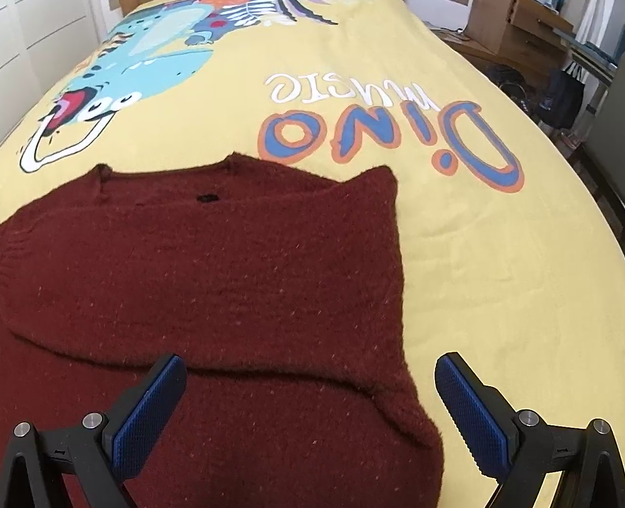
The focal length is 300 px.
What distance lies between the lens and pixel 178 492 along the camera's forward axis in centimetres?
13.7

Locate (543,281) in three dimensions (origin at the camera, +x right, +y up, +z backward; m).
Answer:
(0.232, -0.024, -0.235)

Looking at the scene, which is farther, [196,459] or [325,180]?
[325,180]

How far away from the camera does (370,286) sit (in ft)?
0.682

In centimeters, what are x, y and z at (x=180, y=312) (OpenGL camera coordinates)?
(-9.8, -4.2, -20.4)

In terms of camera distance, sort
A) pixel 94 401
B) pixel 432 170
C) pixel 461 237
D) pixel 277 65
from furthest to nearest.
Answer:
pixel 277 65, pixel 432 170, pixel 461 237, pixel 94 401

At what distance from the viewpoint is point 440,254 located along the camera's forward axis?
0.247m

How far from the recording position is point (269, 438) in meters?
0.166

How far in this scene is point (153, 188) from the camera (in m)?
0.276

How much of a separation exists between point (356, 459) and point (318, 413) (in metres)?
0.041

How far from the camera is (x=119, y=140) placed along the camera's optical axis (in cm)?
35.0

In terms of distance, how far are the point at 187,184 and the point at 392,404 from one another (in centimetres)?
26.9

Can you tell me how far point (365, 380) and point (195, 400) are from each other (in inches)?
4.58

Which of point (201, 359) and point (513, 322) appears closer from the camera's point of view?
point (201, 359)

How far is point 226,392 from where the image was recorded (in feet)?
0.596

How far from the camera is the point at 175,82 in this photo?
18.05 inches

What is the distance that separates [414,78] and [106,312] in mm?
608
